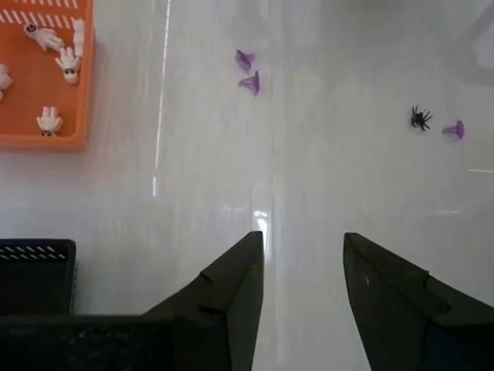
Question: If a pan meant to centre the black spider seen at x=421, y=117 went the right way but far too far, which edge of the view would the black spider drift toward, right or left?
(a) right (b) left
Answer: (b)

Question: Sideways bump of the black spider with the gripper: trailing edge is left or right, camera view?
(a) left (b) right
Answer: (a)

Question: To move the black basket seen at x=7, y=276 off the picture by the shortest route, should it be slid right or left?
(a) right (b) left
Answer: (b)

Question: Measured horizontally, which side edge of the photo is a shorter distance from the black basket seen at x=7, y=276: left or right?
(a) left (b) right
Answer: (a)

